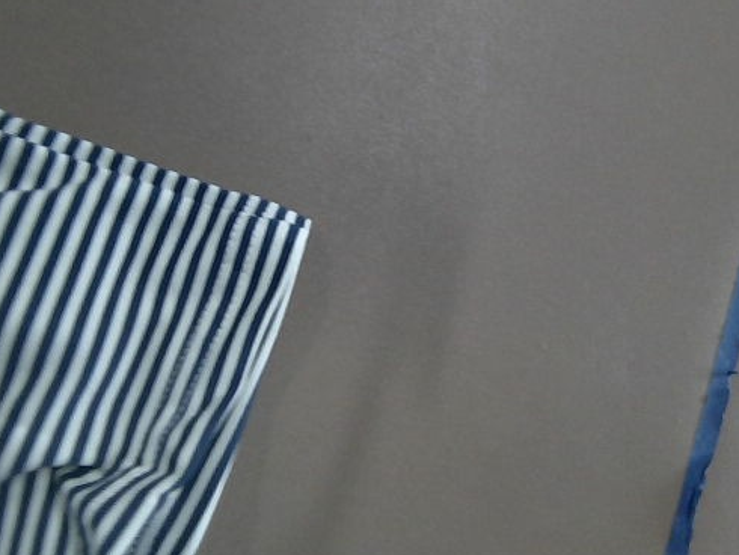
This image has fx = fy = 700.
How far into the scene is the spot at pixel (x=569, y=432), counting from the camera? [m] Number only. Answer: 0.246
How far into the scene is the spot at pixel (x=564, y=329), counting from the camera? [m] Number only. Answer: 0.247
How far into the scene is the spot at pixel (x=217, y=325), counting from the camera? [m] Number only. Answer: 0.206
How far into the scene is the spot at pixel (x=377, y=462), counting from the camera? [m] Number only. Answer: 0.225
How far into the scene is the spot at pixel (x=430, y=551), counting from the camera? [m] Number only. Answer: 0.229
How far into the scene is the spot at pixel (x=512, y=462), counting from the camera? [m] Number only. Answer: 0.239
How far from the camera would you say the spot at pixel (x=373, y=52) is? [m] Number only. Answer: 0.230
